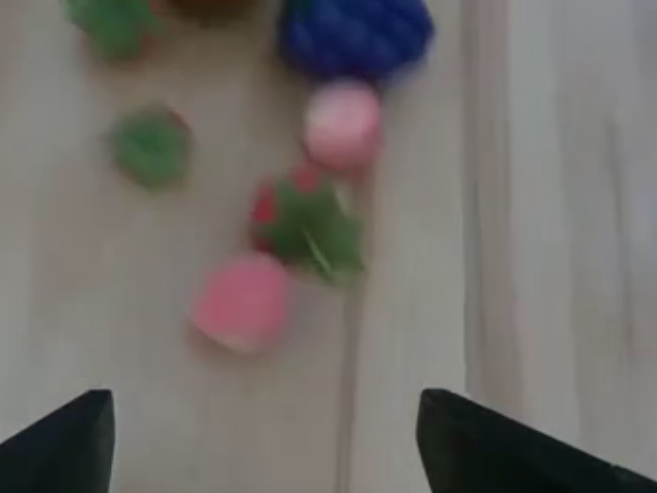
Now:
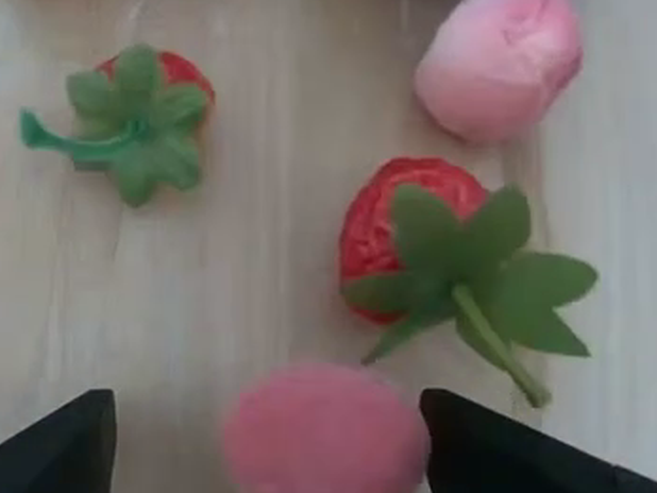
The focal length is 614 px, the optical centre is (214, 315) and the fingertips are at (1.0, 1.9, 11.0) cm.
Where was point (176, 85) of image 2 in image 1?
[171, 126]
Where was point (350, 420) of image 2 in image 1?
[258, 285]
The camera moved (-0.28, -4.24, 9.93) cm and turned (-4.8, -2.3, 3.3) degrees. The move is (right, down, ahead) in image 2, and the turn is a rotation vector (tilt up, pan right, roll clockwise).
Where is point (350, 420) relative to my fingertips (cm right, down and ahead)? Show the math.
Match in image 1: (258, 285)
Lens distortion: small
Corrected for the turn = (258, 285) rotated by (4.8, 2.3, -3.3) degrees = (280, 230)
Parallax in y = 230 − 420 = -190 px
Pixels from centre = 230 − 315 = -85 px
Depth = (focal length × move down − pixels from centre × move ahead) ÷ parallax = (614 × (-4.24) − (-85) × 9.93) ÷ (-190) = (-2603.36 − (-844.05)) ÷ (-190) = -1759.31 ÷ (-190) = 9.3 cm
Right of the camera = (x − centre x) × depth ÷ focal length = (350 − 214) × 9.3 ÷ 614 = 2.1 cm
Down from the camera = (y − centre y) × depth ÷ focal length = (420 − 315) × 9.3 ÷ 614 = 1.6 cm
Offset = (right, down, depth) − fingertips = (2.1, 1.6, 9.3) − (1.0, 1.9, 11.0) = (1.1, -0.3, -1.7) cm
Between the fingers? yes
